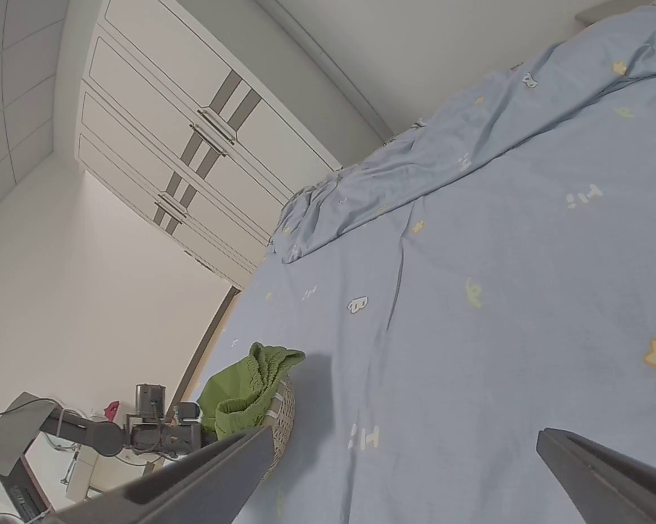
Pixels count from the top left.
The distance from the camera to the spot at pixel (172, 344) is 3.106 m.
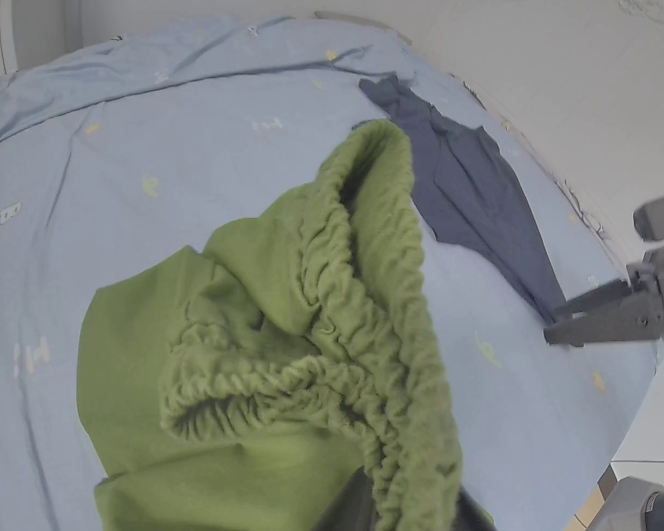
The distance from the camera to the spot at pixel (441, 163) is 0.463 m.
